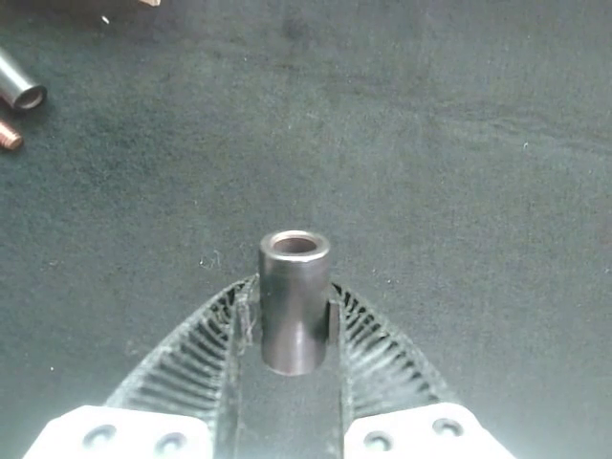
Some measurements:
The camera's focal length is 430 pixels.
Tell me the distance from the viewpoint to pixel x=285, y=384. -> 23.0 cm.
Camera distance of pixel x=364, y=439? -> 7.5 cm.
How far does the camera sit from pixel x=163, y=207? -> 22.8 cm.
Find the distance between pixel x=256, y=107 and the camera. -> 24.0 cm.
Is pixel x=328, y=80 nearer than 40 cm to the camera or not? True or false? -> True.
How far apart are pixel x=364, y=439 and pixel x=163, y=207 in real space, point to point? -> 18.1 cm.
